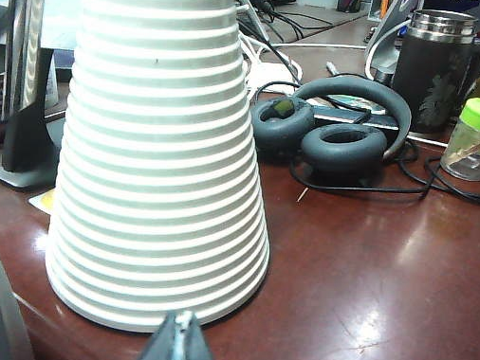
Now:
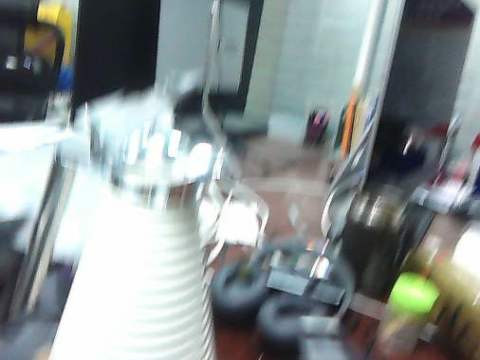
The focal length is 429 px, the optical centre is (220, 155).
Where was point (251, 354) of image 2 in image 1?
[297, 184]
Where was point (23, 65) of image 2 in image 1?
out of view
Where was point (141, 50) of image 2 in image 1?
out of view
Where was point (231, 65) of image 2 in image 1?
out of view
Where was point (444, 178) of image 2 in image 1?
out of view
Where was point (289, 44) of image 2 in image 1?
out of view
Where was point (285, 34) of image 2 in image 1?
out of view
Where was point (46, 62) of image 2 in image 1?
out of view
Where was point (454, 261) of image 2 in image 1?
out of view
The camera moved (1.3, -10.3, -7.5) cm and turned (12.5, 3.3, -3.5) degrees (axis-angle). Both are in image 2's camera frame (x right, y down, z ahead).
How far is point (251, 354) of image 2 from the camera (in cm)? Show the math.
Same point in image 1: (297, 184)
Lens distortion: small
Corrected for the turn = (297, 184) rotated by (-12.5, -3.3, 3.5) degrees = (269, 284)
Shift in y = 284 - 354 = -70 px
Pixels from centre = 284 - 155 = 129 px
Depth = (focal length * move down - pixels from centre * move ahead) / shift = (429 * (-10.3) - 129 * (-7.5)) / (-70) = (-4418.7 - (-967.5)) / (-70) = -3451.2 / (-70) = 49.3 cm
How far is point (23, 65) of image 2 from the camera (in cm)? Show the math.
Same point in image 1: out of view, so can't triangulate
Depth ~ 200.2 cm
